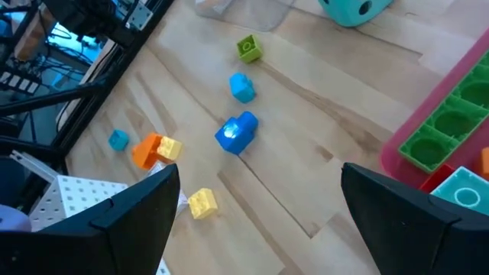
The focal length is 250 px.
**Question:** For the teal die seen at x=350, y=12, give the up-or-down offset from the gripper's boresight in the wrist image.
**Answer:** Up: 90 millimetres.

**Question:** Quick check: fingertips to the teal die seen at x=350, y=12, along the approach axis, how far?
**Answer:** 224 millimetres.

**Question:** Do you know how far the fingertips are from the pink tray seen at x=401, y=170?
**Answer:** 204 millimetres.

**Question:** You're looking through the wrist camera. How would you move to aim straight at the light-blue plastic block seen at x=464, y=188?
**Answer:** Right: 147 millimetres, then down: 40 millimetres.

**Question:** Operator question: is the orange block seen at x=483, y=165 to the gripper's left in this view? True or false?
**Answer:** False.

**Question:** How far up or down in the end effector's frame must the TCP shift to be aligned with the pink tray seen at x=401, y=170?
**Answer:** Down: 64 millimetres.

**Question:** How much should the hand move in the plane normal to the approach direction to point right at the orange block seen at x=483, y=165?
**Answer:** Right: 178 millimetres, then down: 34 millimetres.

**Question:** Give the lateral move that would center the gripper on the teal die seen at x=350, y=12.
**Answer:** Right: 114 millimetres.

